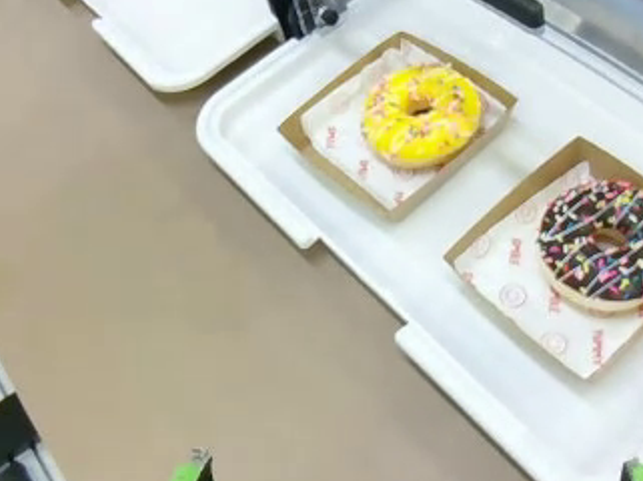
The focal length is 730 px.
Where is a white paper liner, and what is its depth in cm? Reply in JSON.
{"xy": [499, 265], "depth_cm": 50.0}
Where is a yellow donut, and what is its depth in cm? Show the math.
Position in the image: (423, 113)
Edges: (363, 117), (481, 117)
Size in the image = 481 - 363 = 118 px
Real size ~ 9.2 cm
Distance from the camera = focal length * real size / size in the image = 730 * 9.2 / 118 = 56.9 cm
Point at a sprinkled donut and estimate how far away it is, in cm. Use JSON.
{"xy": [605, 239], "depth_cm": 45.8}
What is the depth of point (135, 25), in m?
0.706
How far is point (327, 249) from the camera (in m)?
0.537
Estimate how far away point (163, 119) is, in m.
0.636
